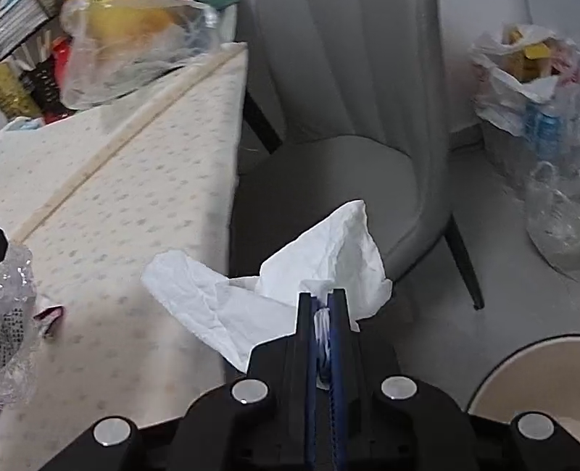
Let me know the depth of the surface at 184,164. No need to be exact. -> It's roughly 17 inches from the lens.
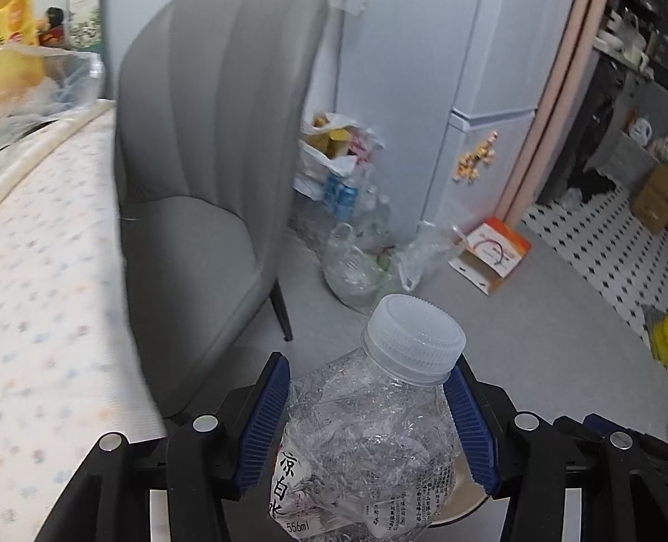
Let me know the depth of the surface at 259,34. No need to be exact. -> It's roughly 17 inches from the lens.
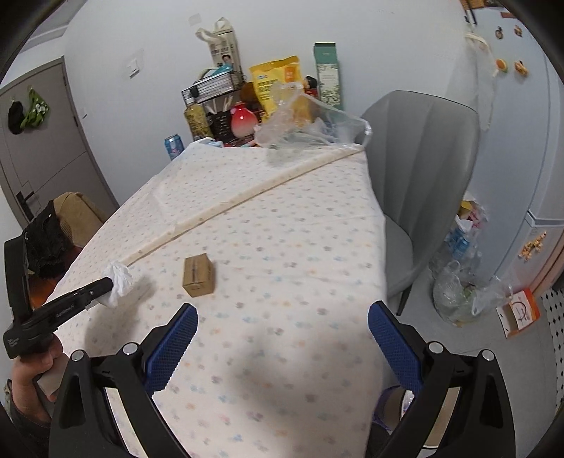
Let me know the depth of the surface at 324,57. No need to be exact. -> It's roughly 24 inches from the lens.
